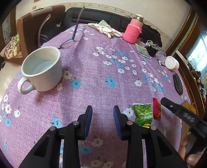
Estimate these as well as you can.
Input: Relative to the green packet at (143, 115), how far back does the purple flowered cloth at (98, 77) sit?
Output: 1.9 inches
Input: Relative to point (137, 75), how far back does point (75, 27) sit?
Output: 4.2 inches
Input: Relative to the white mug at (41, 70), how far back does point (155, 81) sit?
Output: 4.2 inches
